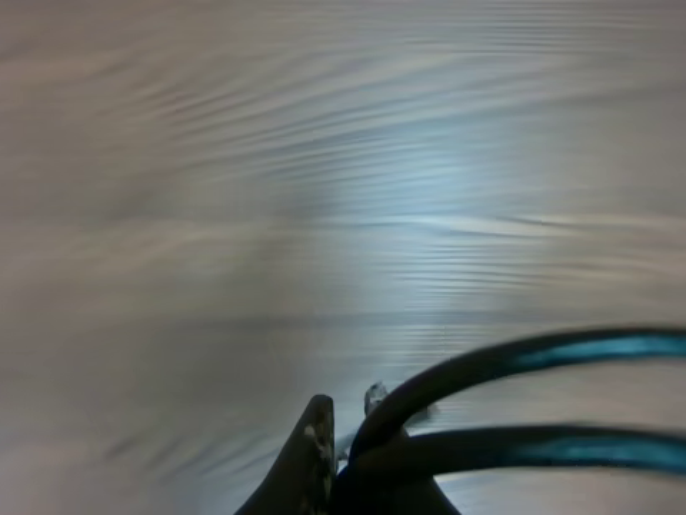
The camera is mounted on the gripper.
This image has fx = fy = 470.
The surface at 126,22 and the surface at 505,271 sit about 33.8 cm from each other.
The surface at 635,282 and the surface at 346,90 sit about 27.0 cm from each other.
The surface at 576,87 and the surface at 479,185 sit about 10.7 cm from each other.
